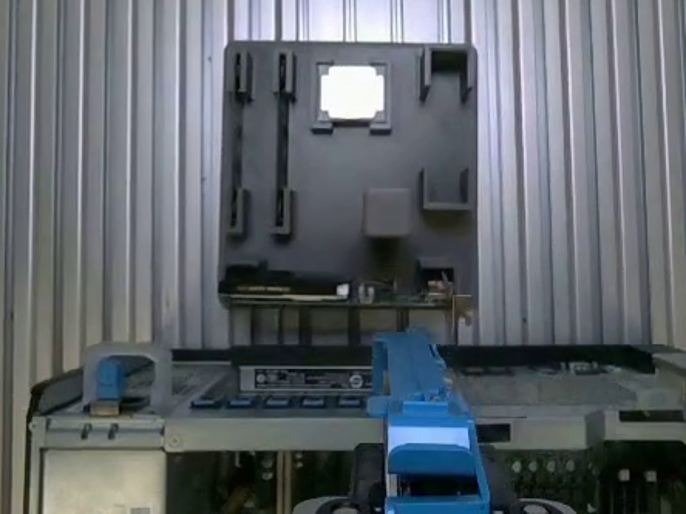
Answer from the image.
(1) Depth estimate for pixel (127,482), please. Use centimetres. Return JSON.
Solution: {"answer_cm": 33.3}
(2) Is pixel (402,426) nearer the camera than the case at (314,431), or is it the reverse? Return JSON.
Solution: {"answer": "pixel (402,426)"}
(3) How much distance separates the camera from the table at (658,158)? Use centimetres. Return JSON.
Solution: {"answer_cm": 48.3}
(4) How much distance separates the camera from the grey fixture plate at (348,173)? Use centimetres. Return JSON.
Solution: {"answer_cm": 48.5}
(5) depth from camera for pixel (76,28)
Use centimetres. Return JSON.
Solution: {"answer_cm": 50.5}
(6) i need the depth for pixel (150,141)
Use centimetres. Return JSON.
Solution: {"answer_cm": 50.1}
